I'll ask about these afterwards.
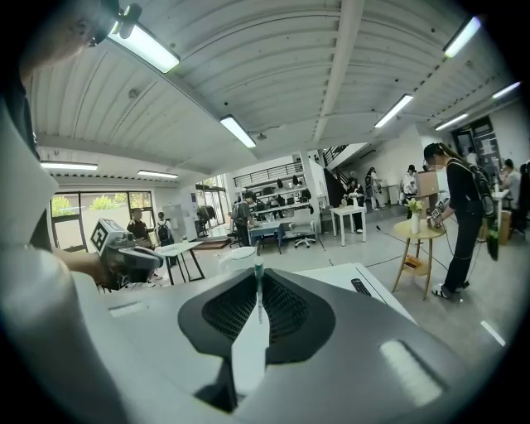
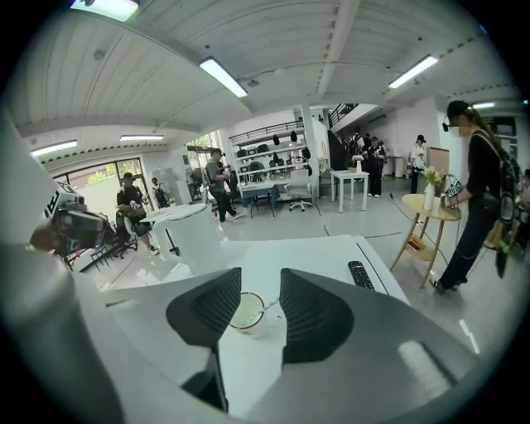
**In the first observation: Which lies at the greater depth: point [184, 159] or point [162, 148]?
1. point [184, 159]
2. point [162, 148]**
1.

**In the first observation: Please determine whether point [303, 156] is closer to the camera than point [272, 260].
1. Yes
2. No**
2.

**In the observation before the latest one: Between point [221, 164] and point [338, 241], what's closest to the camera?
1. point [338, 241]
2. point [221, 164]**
1.

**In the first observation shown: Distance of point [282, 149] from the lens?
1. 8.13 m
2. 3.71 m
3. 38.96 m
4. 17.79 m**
2.

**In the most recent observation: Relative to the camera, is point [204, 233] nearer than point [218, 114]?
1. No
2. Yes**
2.

